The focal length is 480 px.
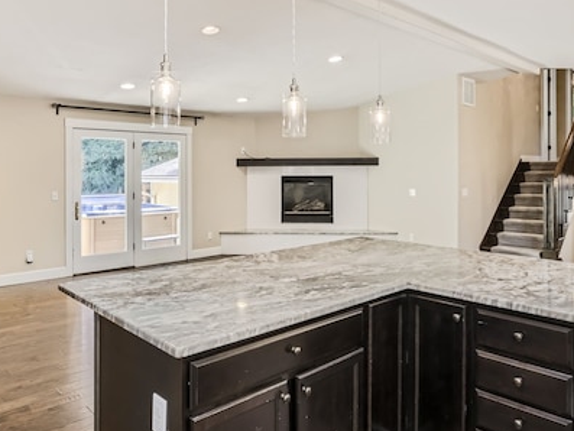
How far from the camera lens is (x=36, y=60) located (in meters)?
4.61

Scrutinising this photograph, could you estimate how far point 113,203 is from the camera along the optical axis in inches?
278

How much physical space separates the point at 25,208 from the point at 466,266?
5.73 meters

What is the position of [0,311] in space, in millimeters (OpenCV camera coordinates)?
(-2900, 960, 5030)

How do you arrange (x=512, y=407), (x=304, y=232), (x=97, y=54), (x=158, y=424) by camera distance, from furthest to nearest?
(x=304, y=232) > (x=97, y=54) > (x=512, y=407) > (x=158, y=424)

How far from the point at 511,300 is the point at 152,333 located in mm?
1371

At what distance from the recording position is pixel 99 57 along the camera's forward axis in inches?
181

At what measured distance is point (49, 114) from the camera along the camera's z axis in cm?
638

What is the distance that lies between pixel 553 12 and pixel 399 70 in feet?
7.56

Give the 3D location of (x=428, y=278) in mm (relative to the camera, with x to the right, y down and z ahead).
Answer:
(676, 294, 2278)

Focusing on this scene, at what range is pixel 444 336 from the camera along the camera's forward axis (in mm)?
2110

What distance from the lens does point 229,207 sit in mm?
8284

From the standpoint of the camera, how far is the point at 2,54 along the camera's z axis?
4.38 meters

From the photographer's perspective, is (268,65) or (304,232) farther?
(304,232)

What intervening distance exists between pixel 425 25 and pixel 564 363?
11.5ft

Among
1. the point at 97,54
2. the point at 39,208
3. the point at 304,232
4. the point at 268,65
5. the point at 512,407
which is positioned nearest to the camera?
the point at 512,407

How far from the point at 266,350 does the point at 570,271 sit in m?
1.69

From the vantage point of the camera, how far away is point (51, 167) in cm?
646

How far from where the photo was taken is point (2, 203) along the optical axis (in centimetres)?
610

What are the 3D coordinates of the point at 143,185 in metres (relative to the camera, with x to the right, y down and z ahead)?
(-2.17, -0.47, 7.31)

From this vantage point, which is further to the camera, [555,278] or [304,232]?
[304,232]

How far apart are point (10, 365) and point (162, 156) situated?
433 cm

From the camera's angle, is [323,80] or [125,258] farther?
[125,258]
